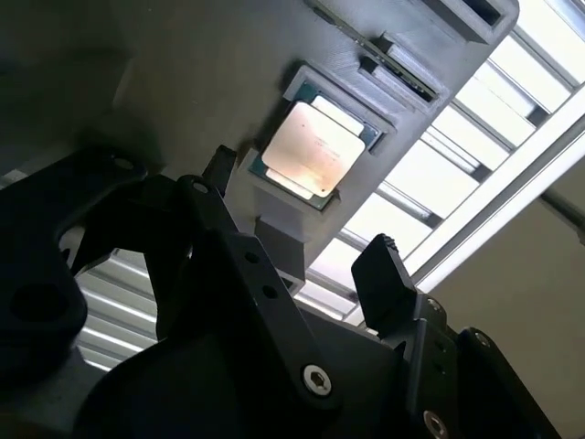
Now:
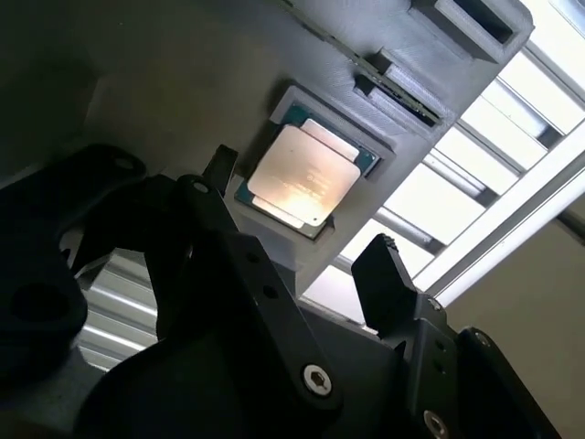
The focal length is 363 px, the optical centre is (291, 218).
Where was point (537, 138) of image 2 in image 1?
[526, 117]
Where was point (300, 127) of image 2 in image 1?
[310, 104]
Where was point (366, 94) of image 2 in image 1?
[370, 72]
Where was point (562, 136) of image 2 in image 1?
[549, 115]
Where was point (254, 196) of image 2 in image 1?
[268, 168]
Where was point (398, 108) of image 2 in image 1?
[399, 84]
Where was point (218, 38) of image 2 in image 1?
[237, 22]
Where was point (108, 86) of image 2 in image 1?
[136, 66]
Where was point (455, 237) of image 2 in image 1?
[452, 211]
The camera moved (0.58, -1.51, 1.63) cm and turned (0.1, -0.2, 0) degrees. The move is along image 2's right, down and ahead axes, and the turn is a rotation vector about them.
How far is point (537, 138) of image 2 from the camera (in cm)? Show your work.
Match in image 1: (526, 117)
Lens distortion: small
Without the rotation = (526, 117) rotated by (-0.1, 0.2, 0) degrees = (528, 117)
Parallax in y = 117 − 138 = -21 px
Pixels from centre = 117 − 218 = -101 px
Depth = (focal length × move down − pixels from centre × move ahead) ÷ parallax = (363 × (-1.51) − (-101) × 1.63) ÷ (-21) = (-548.13 − (-164.63)) ÷ (-21) = -383.5 ÷ (-21) = 18.3 cm
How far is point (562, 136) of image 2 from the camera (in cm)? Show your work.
Match in image 1: (549, 115)
Lens distortion: small
Without the rotation = (549, 115) rotated by (-0.1, 0.2, 0) degrees = (551, 115)
Parallax in y = 115 − 136 = -21 px
Pixels from centre = 115 − 218 = -103 px
Depth = (focal length × move down − pixels from centre × move ahead) ÷ parallax = (363 × (-1.51) − (-103) × 1.63) ÷ (-21) = (-548.13 − (-167.89)) ÷ (-21) = -380.24 ÷ (-21) = 18.1 cm
